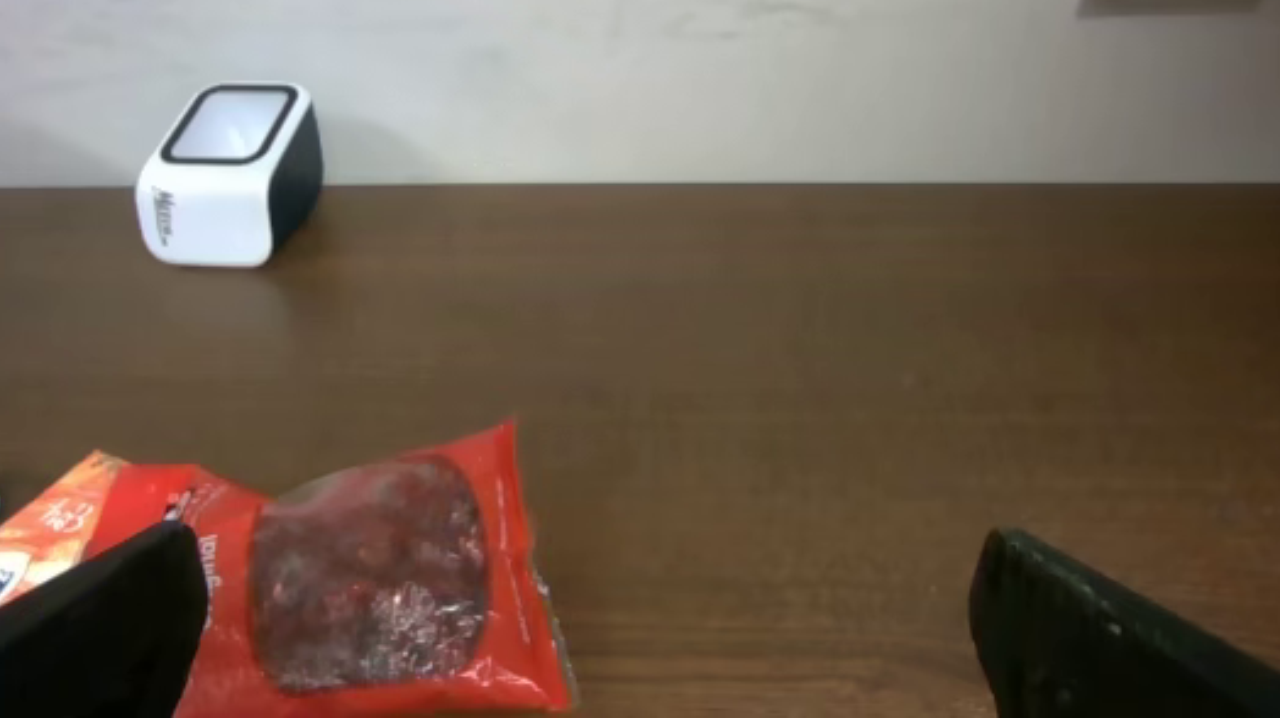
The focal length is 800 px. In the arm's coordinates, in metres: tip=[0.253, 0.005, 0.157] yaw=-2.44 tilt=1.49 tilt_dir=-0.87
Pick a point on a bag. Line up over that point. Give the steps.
Bag: at (377, 619)
Where the gripper would land: below the picture
Gap right in the picture: about -0.068 m
Gap up in the picture: about 0.096 m
Picture right, in the arm's axes = (cos(yaw), sin(yaw)) = (cos(-2.44), sin(-2.44)) = (-0.764, -0.645)
Picture up, in the arm's axes = (-sin(yaw), cos(yaw)) = (0.645, -0.764)
Move = gap right * picture right + gap up * picture up = -0.068 * (-0.764, -0.645) + 0.096 * (0.645, -0.764) = (0.114, -0.029) m
Target = tip + move = (0.253, 0.005) + (0.114, -0.029) = (0.367, -0.024) m
Length of the move = sqrt(0.114^2 + (-0.029)^2) = 0.118 m
Lined up before the move (within 0.02 m)? 0.118 >= 0.02, so no
